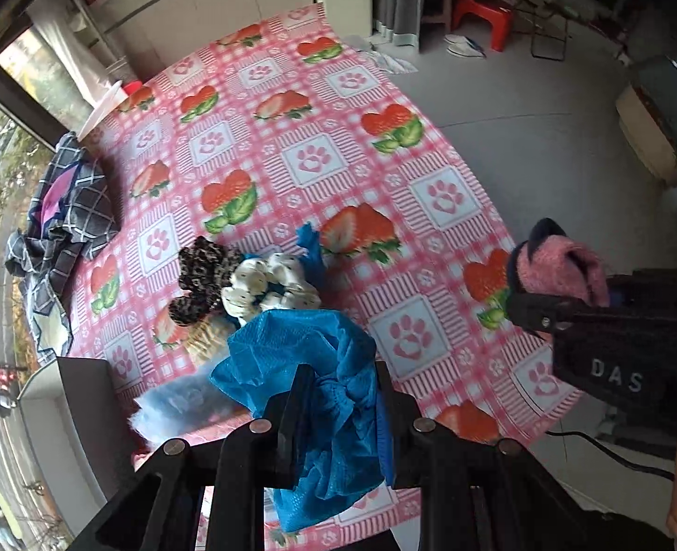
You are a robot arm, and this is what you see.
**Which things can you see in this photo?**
patterned tablecloth, scrunchies, blue fabric, plaid cloth, open box, red stool, shoes, gripper arms

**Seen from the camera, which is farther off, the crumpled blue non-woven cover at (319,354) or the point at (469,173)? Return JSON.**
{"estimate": "point at (469,173)"}

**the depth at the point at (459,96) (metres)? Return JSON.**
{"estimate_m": 1.068}

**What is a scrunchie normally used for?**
It is normally used to tie back hair.

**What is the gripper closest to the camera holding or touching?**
a crumpled blue cloth-like item

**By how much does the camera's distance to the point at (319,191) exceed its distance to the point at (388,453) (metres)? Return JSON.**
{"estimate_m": 0.269}

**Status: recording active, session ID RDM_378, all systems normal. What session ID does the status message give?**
The session ID is RDM_378.

